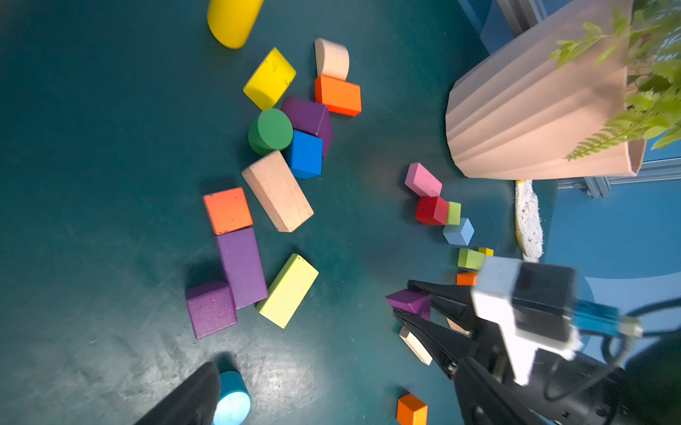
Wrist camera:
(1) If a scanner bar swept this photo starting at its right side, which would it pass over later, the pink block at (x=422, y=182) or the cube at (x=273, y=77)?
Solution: The cube.
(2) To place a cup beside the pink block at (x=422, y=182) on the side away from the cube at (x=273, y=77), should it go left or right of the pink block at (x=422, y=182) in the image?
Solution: Right.
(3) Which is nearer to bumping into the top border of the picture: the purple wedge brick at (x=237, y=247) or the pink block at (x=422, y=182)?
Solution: The pink block.
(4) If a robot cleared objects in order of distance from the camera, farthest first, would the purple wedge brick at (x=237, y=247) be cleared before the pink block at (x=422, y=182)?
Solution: No.
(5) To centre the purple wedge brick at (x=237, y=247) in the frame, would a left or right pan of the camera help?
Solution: Left.
